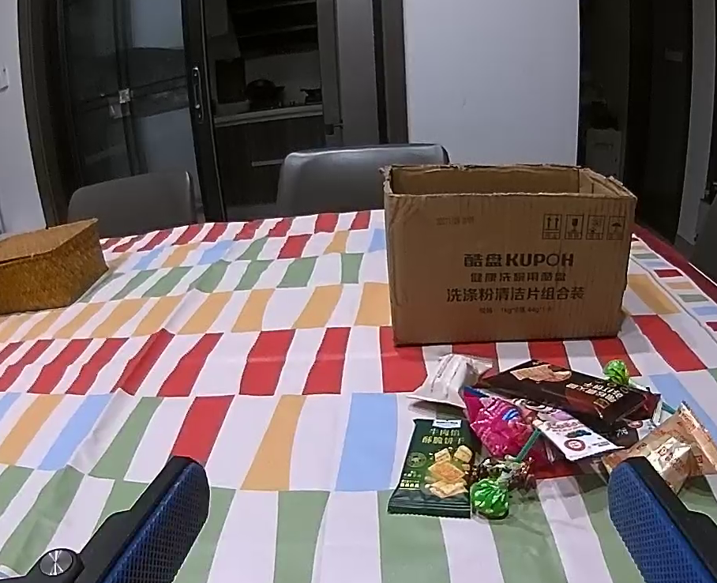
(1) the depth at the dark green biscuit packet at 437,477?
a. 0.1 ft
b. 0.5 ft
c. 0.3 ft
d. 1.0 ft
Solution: d. 1.0 ft
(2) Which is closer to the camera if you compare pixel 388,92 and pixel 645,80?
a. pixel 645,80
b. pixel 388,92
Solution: b. pixel 388,92
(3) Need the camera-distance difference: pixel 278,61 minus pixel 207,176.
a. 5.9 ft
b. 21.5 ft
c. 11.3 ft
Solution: a. 5.9 ft
